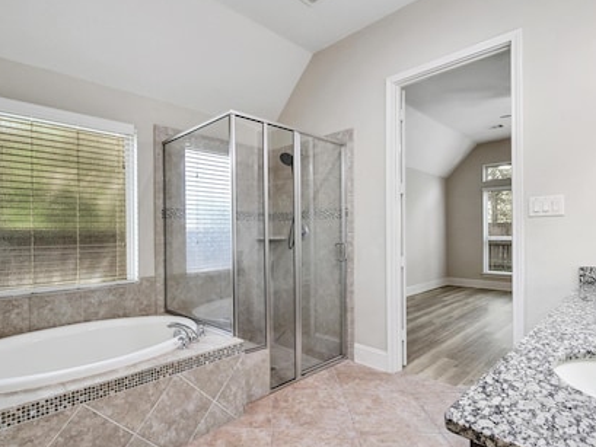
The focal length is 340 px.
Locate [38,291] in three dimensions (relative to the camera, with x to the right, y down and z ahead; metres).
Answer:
(-1.71, 0.45, 2.03)

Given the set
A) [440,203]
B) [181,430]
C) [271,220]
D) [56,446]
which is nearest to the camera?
[56,446]

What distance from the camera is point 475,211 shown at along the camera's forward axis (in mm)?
6811

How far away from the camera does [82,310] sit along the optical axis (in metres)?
2.20

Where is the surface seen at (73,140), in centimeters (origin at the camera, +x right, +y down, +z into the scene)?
(-158, -57, 225)

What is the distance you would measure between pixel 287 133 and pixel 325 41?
38.0 inches

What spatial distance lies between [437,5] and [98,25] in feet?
7.43

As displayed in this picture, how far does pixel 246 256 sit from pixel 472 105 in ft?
12.9

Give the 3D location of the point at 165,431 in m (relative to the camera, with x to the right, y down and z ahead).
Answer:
(-0.66, 1.04, 1.55)

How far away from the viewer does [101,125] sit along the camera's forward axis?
236 cm

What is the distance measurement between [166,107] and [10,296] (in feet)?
5.86

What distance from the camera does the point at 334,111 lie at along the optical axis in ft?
10.1

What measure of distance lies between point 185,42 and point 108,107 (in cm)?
74

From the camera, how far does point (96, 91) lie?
2.38m

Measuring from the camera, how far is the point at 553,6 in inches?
81.5

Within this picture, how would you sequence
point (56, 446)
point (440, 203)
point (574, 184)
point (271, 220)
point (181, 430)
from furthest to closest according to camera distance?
point (440, 203) > point (271, 220) > point (574, 184) > point (181, 430) > point (56, 446)

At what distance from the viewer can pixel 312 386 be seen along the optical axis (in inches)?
93.2

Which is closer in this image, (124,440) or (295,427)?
(124,440)

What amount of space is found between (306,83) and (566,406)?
318 centimetres

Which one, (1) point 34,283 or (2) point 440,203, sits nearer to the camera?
(1) point 34,283

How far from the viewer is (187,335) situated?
1908 mm

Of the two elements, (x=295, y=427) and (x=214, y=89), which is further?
(x=214, y=89)

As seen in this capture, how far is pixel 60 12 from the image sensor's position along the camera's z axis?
198cm
